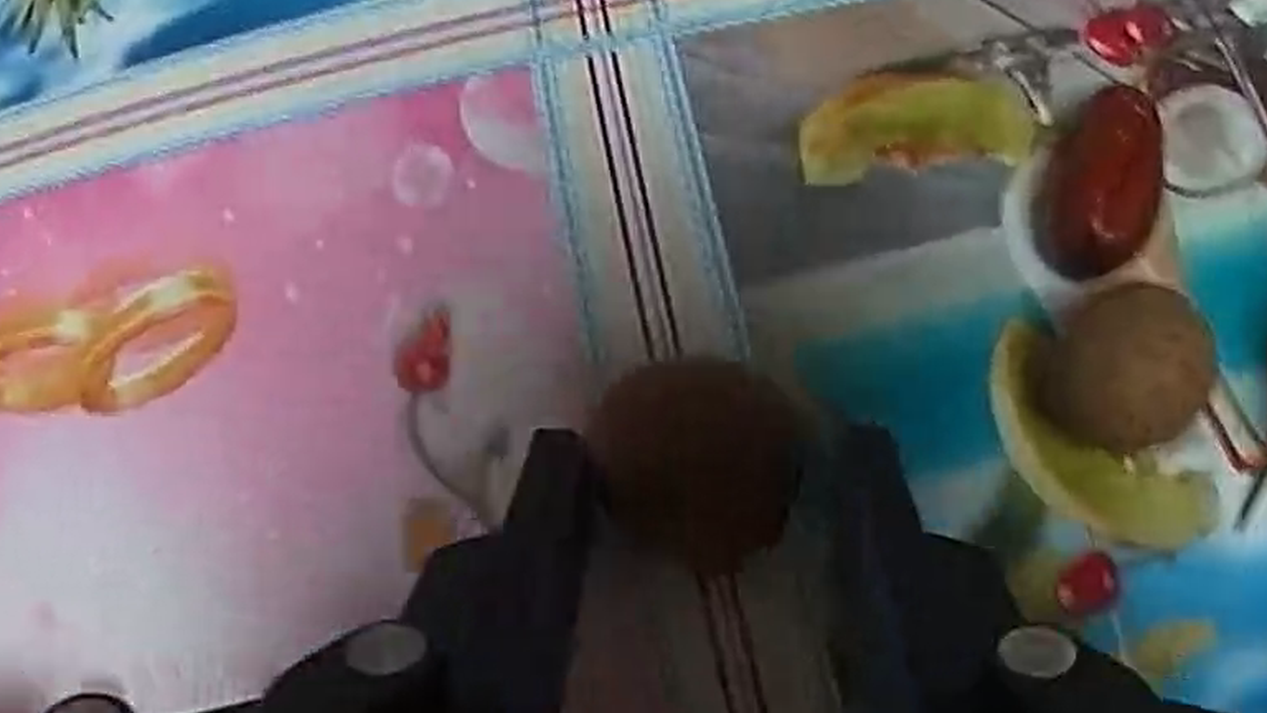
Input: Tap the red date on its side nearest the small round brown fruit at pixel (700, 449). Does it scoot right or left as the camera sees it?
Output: Right.
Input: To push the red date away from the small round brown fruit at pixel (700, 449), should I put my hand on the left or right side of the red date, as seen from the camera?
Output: Left.
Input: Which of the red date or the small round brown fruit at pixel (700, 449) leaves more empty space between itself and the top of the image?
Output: The small round brown fruit.
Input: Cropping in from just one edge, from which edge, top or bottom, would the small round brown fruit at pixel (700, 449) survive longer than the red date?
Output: Top.
